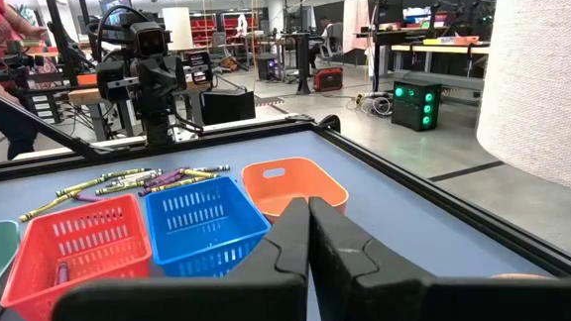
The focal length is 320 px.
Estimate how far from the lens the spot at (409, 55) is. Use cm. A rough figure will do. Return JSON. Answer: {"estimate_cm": 394}
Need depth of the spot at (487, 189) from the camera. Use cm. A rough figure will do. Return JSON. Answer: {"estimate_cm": 221}
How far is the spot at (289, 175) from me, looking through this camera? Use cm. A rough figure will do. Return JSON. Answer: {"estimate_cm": 48}
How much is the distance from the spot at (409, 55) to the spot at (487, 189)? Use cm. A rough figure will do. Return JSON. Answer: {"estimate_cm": 227}
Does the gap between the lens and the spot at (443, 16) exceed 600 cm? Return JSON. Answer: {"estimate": false}
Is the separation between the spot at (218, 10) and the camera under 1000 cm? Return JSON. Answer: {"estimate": true}
